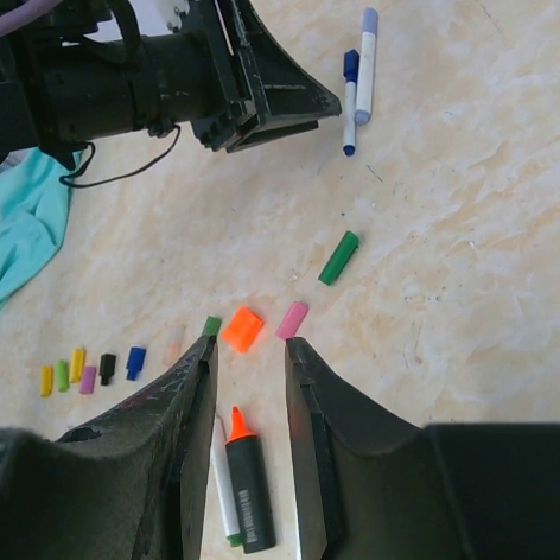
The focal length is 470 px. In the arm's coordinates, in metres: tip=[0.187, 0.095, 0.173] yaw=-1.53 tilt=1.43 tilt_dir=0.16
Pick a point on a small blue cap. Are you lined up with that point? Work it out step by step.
Small blue cap: pixel (350, 58)
Where the gripper would land if it went straight down: (447, 436)
Offset right in the image: about -0.012 m
Offset up in the image: about 0.318 m
Image right, in the arm's axes = (cos(yaw), sin(yaw)) = (cos(-1.53), sin(-1.53)) = (0.041, -0.999)
Image up, in the arm's axes = (-sin(yaw), cos(yaw)) = (0.999, 0.041)
Move = offset right * image right + offset up * image up = -0.012 * (0.041, -0.999) + 0.318 * (0.999, 0.041) = (0.317, 0.025) m
New position = tip + move = (0.187, 0.095) + (0.317, 0.025) = (0.504, 0.120) m
Distance to move = sqrt(0.317^2 + 0.025^2) = 0.318 m
Lined up (within 0.02 m)? 0.318 >= 0.02, so no
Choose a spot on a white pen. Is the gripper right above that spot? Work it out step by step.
White pen: pixel (366, 77)
Where the gripper would land if it went straight down: (447, 436)
Offset right in the image: about -0.003 m
Offset up in the image: about 0.289 m
Image right, in the arm's axes = (cos(yaw), sin(yaw)) = (cos(-1.53), sin(-1.53)) = (0.041, -0.999)
Image up, in the arm's axes = (-sin(yaw), cos(yaw)) = (0.999, 0.041)
Move = offset right * image right + offset up * image up = -0.003 * (0.041, -0.999) + 0.289 * (0.999, 0.041) = (0.289, 0.015) m
New position = tip + move = (0.187, 0.095) + (0.289, 0.015) = (0.476, 0.110) m
Distance to move = sqrt(0.289^2 + 0.015^2) = 0.289 m
Lined up (within 0.02 m)? 0.289 >= 0.02, so no
